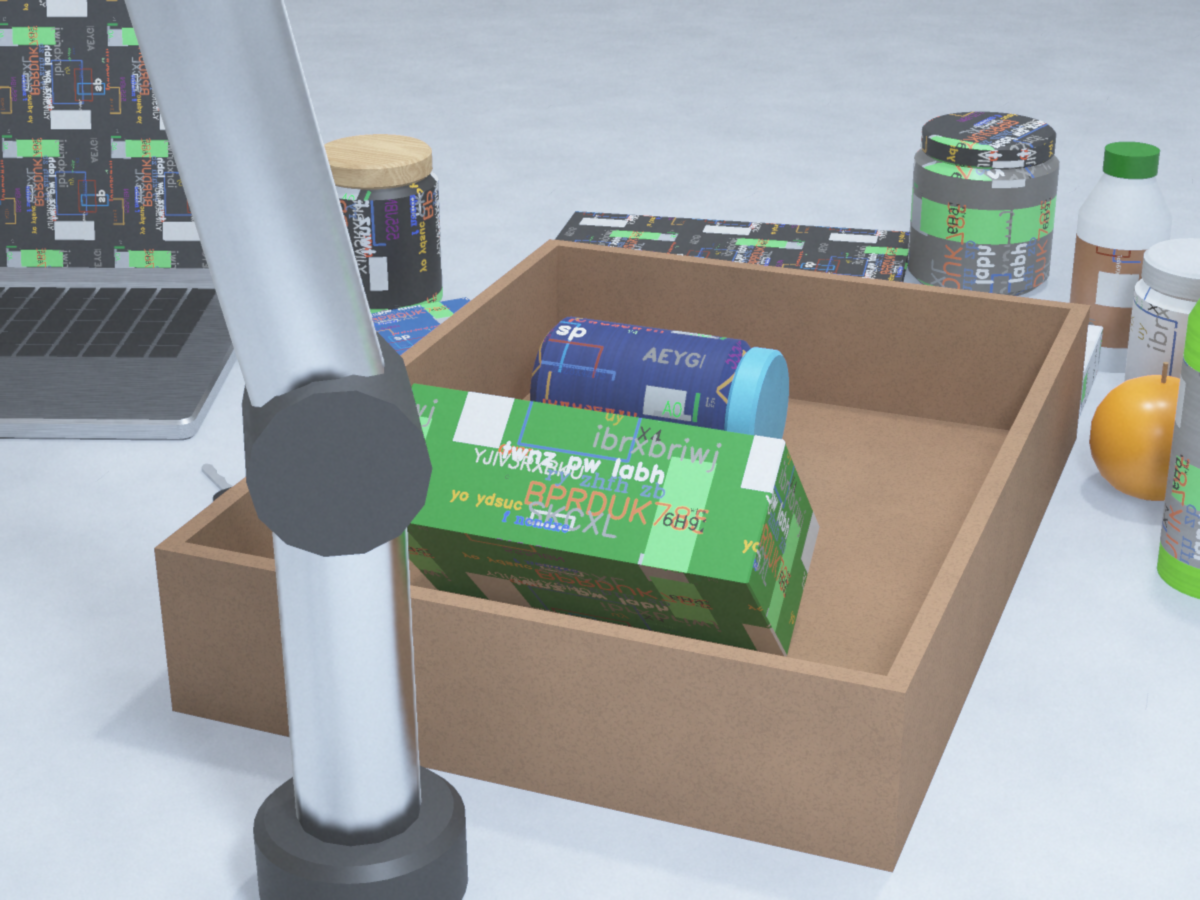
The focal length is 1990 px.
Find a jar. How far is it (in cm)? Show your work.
Position in the image: (390, 217)
Edges: (375, 134), (411, 306)
Size in pixels = sqrt((411 - 375)**2 + (306 - 134)**2) = 176 px
Physical size ~ 10.8 cm
Distance from the camera = focal length * physical size / size in pixels = 1990 * 10.8 / 176 = 122.1 cm
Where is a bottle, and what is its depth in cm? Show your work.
Position in the image: (1118, 243)
Edges: (1108, 372), (1133, 142)
Size in pixels = sqrt((1133 - 1108)**2 + (372 - 142)**2) = 231 px
Physical size ~ 12.9 cm
Distance from the camera = focal length * physical size / size in pixels = 1990 * 12.9 / 231 = 111.1 cm
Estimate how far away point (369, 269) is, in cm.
118.4
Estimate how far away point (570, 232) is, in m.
1.328
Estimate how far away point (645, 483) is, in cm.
79.0
